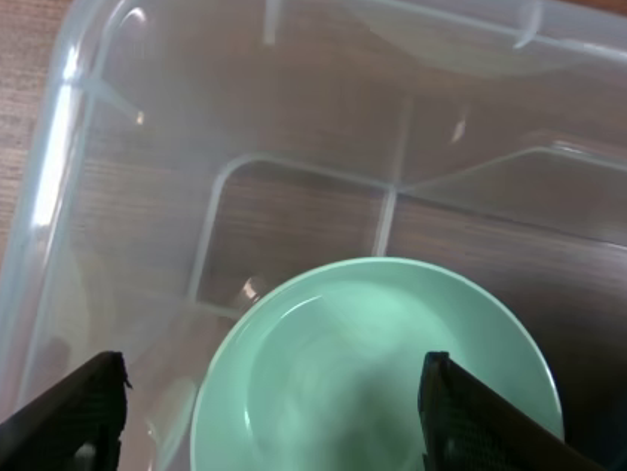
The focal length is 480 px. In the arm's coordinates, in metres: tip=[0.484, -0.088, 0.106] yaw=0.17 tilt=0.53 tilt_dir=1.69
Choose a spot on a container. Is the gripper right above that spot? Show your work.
Container: pixel (326, 104)
Going straight down, the gripper lands at: (266, 301)
Offset right in the picture ~ 0.015 m
Offset up in the picture ~ 0.065 m
Picture right, in the arm's axes = (cos(yaw), sin(yaw)) = (cos(0.17), sin(0.17)) = (0.986, 0.169)
Picture up, in the arm's axes = (-sin(yaw), cos(yaw)) = (-0.169, 0.986)
Move = offset right * picture right + offset up * picture up = 0.015 * (0.986, 0.169) + 0.065 * (-0.169, 0.986) = (0.004, 0.067) m
Goal = tip + move = (0.484, -0.088) + (0.004, 0.067) = (0.488, -0.021) m
Length of the move = sqrt(0.004**2 + 0.067**2) = 0.067 m
Lined up (within 0.02 m)? 0.067 >= 0.02, so no
